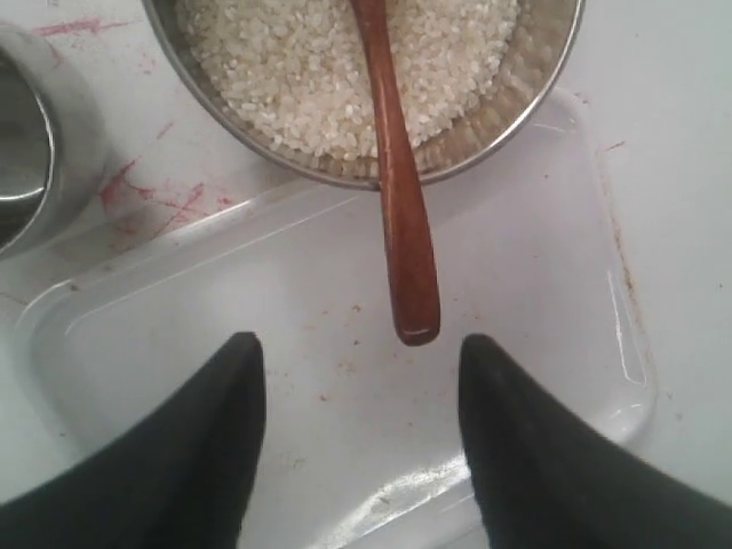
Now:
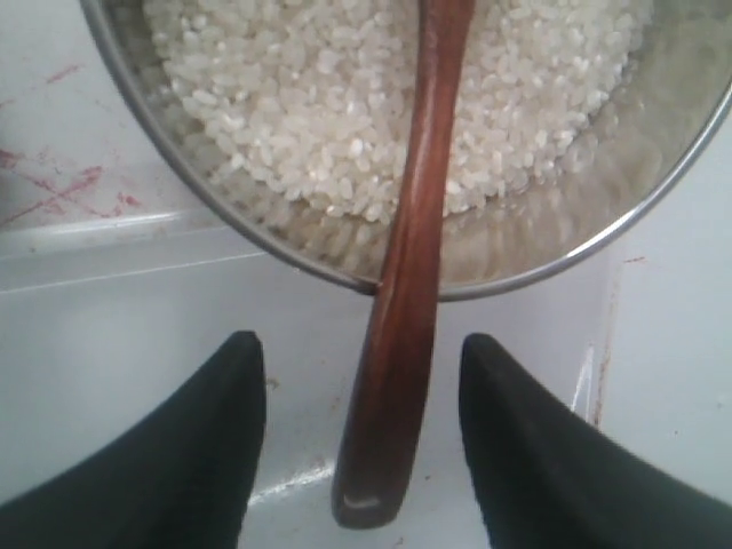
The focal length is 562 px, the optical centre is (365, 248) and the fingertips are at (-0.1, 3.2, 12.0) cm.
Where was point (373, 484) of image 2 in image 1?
[416, 317]
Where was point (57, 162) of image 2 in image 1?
[176, 188]
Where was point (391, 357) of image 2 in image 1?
[399, 220]
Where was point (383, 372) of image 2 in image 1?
[397, 231]
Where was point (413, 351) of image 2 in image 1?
[412, 214]
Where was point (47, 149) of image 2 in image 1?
[168, 180]
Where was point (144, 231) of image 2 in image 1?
[239, 215]
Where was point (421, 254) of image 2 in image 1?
[397, 154]
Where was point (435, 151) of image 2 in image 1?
[387, 89]
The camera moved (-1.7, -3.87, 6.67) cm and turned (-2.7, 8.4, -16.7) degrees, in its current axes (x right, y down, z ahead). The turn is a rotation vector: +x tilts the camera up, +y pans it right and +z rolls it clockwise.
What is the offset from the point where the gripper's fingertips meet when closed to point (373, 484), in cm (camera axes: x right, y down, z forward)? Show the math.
Match in image 1: (416, 317)
Lens distortion: small
Corrected for the turn = (416, 317) rotated by (2.7, -8.4, 16.7) degrees = (316, 290)
Shift in y = 290 - 484 = -194 px
Pixels from centre = 290 - 248 = 42 px
Depth = (focal length × move down - pixels from centre × move ahead) / shift = (562 × (-3.87) - 42 × 6.67) / (-194) = (-2174.94 - 280.14) / (-194) = -2455.08 / (-194) = 12.7 cm
Right of the camera = (x - centre x) × depth / focal length = (373 - 365) × 12.7 / 562 = 0.2 cm
Down from the camera = (y - centre y) × depth / focal length = (484 - 248) × 12.7 / 562 = 5.3 cm
Offset = (right, down, depth) - fingertips = (0.2, 5.3, 12.7) - (-0.1, 3.2, 12.0) = (0.3, 2.1, 0.7) cm
Between the fingers? no
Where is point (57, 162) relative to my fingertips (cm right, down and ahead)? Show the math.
Match in image 1: (176, 188)
Lens distortion: small
Corrected for the turn = (176, 188) rotated by (2.7, -8.4, 16.7) degrees = (110, 89)
Shift in y = 89 - 162 = -73 px
Pixels from centre = 89 - 248 = -159 px
Depth = (focal length × move down - pixels from centre × move ahead) / shift = (562 × (-3.87) - (-159) × 6.67) / (-73) = (-2174.94 - (-1060.53)) / (-73) = -1114.41 / (-73) = 15.3 cm
Right of the camera = (x - centre x) × depth / focal length = (57 - 365) × 15.3 / 562 = -8.4 cm
Down from the camera = (y - centre y) × depth / focal length = (162 - 248) × 15.3 / 562 = -2.3 cm
Offset = (right, down, depth) - fingertips = (-8.4, -2.3, 15.3) - (-0.1, 3.2, 12.0) = (-8.3, -5.5, 3.3) cm
Between the fingers? no
